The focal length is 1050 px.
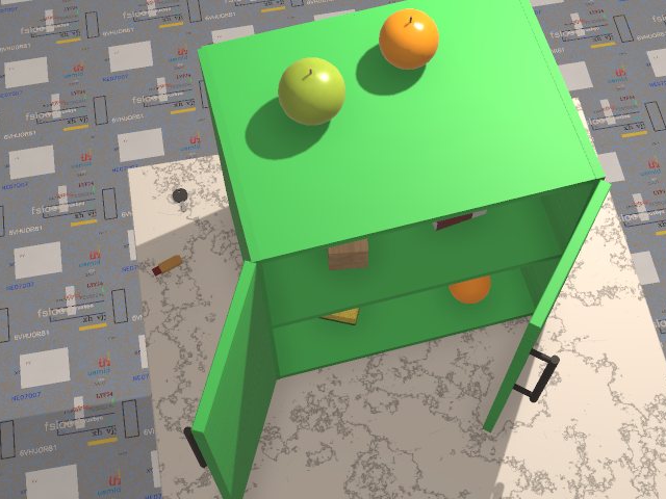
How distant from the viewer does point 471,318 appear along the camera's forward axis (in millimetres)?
1576

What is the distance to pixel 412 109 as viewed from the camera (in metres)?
1.255

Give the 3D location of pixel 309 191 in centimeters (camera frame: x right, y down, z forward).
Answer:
(-2.7, -6.6, 120.8)

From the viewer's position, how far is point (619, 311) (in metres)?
1.592

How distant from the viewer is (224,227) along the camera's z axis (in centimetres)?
165.7

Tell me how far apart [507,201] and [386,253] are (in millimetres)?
240

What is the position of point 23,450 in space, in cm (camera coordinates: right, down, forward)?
(-71.5, 46.5, 241.4)

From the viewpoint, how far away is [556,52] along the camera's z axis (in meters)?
2.879

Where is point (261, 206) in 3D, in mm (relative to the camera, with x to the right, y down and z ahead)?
(-81, -49, 1201)

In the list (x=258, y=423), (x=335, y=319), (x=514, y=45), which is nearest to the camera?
(x=514, y=45)

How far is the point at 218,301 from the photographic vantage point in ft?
5.256

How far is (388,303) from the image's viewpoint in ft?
5.208

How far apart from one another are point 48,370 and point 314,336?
3.769 feet

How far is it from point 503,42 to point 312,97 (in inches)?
10.57

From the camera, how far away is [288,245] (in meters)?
1.179

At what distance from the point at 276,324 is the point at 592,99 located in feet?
5.638

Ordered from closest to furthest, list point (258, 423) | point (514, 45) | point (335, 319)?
point (514, 45)
point (258, 423)
point (335, 319)

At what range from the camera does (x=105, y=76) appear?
2.858 meters

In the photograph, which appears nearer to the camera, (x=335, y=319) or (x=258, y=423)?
(x=258, y=423)

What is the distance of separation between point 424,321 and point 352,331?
0.355 feet

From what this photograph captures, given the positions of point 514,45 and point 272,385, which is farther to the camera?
point 272,385

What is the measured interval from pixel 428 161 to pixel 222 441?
0.401 meters
